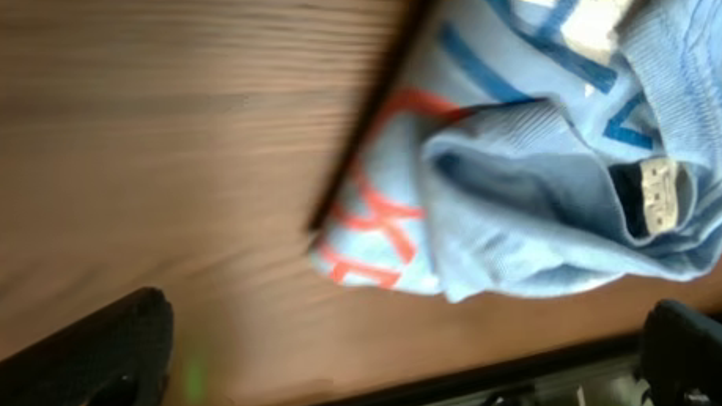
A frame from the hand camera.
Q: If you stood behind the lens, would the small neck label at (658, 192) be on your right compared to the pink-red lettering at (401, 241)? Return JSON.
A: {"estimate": "yes"}
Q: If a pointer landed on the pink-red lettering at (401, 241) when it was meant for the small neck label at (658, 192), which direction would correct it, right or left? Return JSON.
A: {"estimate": "right"}
